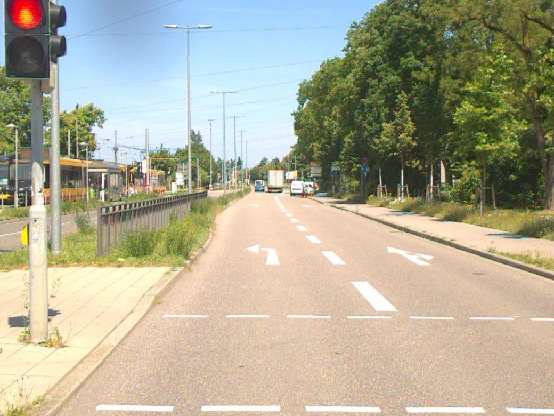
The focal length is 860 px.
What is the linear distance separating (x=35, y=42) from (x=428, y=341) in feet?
14.9

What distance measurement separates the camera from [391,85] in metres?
58.4

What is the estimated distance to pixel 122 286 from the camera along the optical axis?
11623mm

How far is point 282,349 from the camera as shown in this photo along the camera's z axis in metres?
7.94

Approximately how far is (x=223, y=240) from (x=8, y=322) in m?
14.1

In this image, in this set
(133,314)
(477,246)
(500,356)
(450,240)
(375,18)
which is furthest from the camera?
(375,18)

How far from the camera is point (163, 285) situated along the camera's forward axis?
11852 millimetres

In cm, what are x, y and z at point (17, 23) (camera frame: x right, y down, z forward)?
(-225, -153, 744)

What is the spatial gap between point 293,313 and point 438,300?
2.28 meters

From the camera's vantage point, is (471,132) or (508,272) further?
(471,132)

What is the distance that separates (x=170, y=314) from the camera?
9959 mm

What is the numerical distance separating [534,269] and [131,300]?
25.6 feet

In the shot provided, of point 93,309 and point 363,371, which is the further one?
point 93,309

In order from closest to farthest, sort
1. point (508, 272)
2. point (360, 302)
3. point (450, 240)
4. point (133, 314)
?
point (133, 314) → point (360, 302) → point (508, 272) → point (450, 240)

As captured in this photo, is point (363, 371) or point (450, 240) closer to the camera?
point (363, 371)

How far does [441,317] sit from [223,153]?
61.6m

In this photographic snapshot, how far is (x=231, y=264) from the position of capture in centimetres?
1615

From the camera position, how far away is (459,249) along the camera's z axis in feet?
66.8

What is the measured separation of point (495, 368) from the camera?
721cm

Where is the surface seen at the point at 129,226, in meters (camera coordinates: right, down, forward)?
(-3.08, 0.36, 17.99)

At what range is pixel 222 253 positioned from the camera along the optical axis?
1867cm

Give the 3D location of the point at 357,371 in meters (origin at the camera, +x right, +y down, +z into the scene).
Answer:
(0.65, 1.27, 7.06)

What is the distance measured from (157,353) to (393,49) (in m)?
55.5
